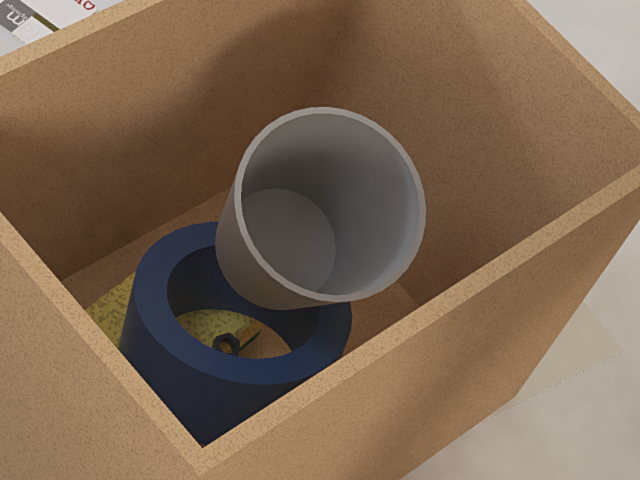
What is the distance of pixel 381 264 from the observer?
879 mm

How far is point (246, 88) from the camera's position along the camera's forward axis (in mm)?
980

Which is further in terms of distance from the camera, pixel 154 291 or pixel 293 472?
pixel 154 291

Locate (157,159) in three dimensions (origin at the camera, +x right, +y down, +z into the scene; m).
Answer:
(-0.083, -0.041, 0.969)

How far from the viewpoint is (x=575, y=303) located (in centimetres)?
96.2

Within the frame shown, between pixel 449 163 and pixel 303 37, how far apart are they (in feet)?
0.329

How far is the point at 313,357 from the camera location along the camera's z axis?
90.2 centimetres

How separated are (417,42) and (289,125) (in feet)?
0.425

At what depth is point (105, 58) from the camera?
844 mm

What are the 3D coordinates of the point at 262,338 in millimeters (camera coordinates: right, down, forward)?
(-31, 53, 1017)

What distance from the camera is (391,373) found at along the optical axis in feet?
2.614

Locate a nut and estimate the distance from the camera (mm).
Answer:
[228,340], 967 mm

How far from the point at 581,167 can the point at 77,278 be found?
27.6cm

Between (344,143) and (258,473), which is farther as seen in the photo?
(344,143)

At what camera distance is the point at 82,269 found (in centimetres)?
101.1

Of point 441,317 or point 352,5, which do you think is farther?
point 352,5

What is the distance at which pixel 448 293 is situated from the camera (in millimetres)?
790

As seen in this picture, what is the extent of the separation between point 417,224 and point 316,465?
0.120 m
